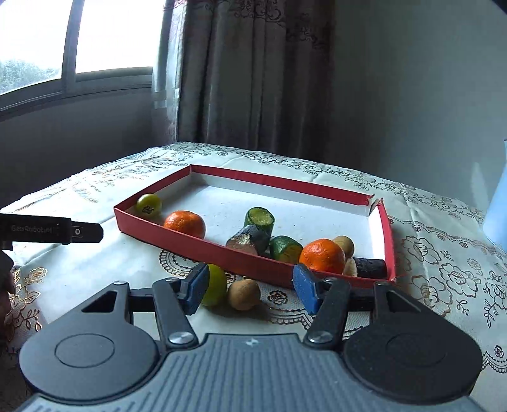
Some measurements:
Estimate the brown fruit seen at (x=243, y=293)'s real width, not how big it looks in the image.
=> 0.026 m
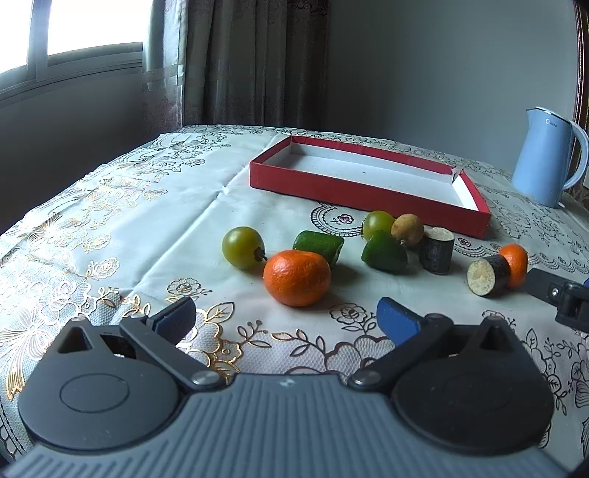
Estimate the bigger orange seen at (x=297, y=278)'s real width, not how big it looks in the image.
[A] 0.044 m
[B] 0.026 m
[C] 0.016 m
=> A
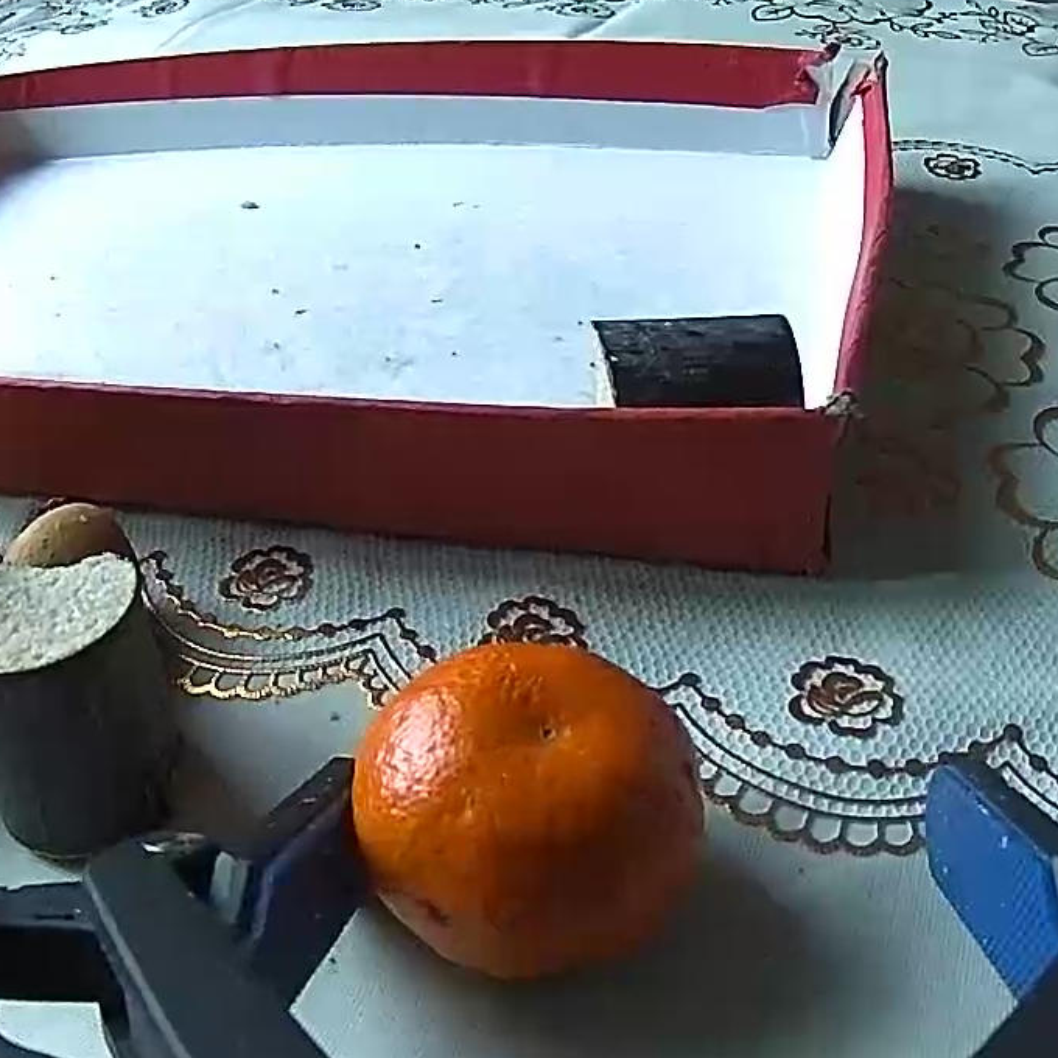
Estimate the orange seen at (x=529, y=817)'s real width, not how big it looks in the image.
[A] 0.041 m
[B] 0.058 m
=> A
